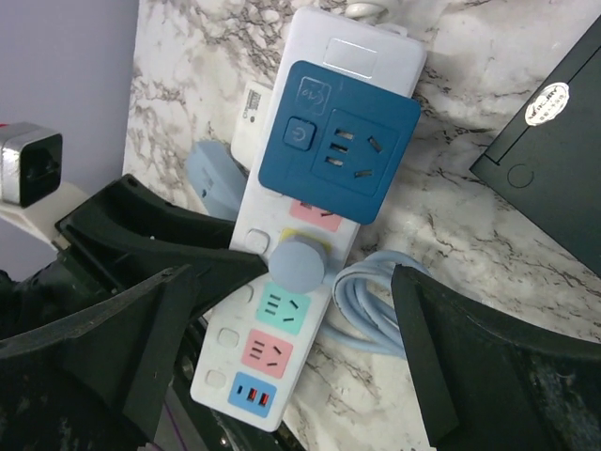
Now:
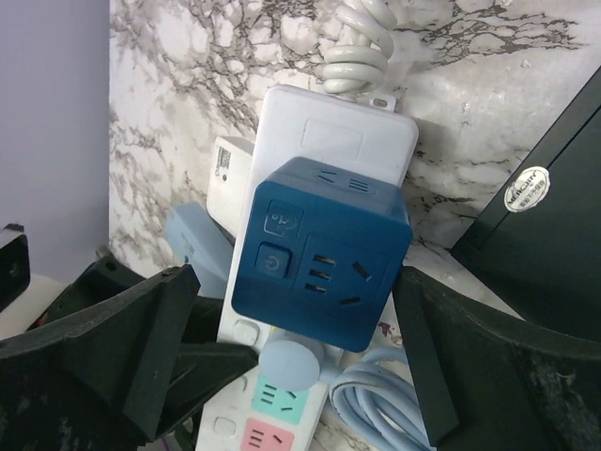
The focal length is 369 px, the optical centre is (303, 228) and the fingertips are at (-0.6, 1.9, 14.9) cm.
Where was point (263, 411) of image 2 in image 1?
[266, 321]
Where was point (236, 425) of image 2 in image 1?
[239, 336]
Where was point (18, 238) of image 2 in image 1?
[55, 135]
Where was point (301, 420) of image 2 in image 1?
[301, 330]
